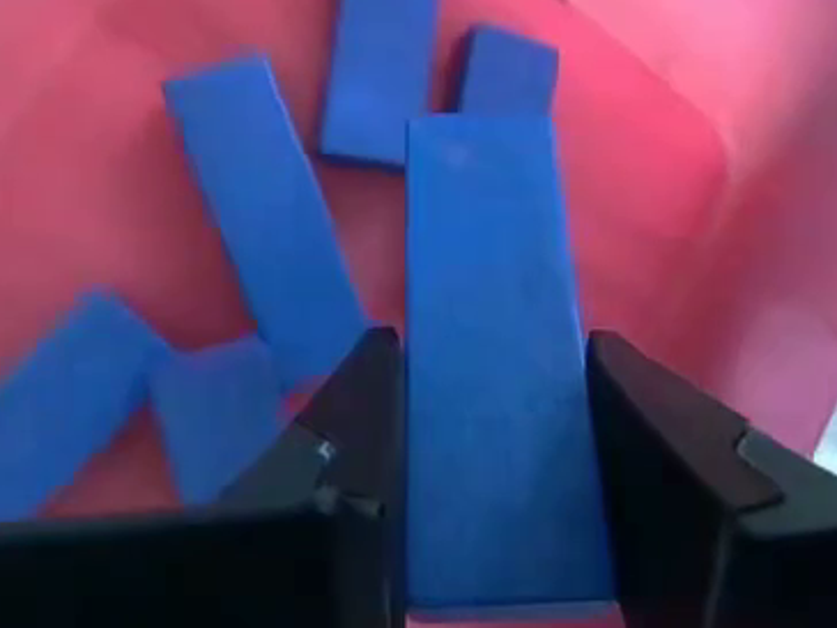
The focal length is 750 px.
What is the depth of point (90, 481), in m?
0.167
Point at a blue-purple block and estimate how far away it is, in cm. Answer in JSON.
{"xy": [51, 417], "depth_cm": 15.7}
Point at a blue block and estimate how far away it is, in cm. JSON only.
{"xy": [504, 527], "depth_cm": 8.4}
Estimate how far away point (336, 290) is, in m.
0.171
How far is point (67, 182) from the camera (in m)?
0.172
